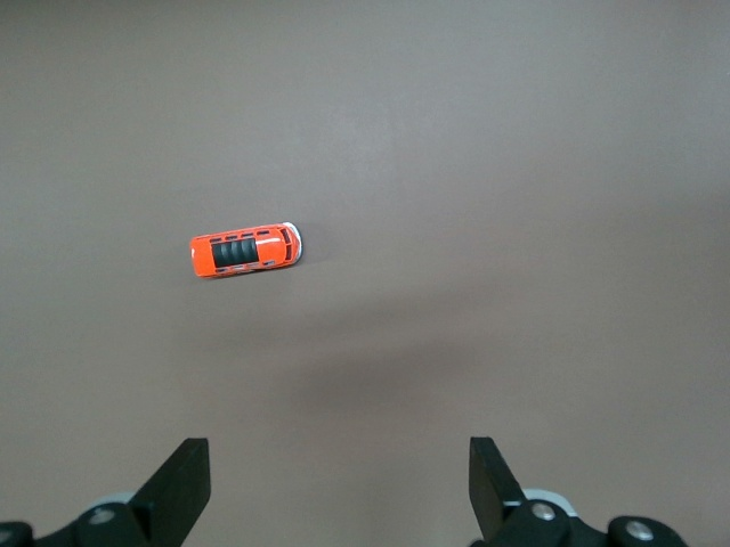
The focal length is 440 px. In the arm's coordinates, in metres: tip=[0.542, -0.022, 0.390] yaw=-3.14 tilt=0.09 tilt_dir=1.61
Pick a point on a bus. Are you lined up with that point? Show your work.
Bus: at (244, 253)
Where the gripper would land: (359, 272)
Offset right in the image ≈ -0.128 m
Offset up in the image ≈ 0.033 m
Image right, in the arm's axes = (cos(yaw), sin(yaw)) = (cos(-3.14), sin(-3.14)) = (-1.000, -0.002)
Image up, in the arm's axes = (-sin(yaw), cos(yaw)) = (0.002, -1.000)
Move = offset right × image right + offset up × image up = -0.128 × (-1.000, -0.002) + 0.033 × (0.002, -1.000) = (0.128, -0.033) m
New position = tip + move = (0.542, -0.022) + (0.128, -0.033) = (0.670, -0.055) m
Length of the move = √(0.128² + (-0.033)²) = 0.132 m
Lined up (within 0.02 m)? 0.132 ≥ 0.02, so no
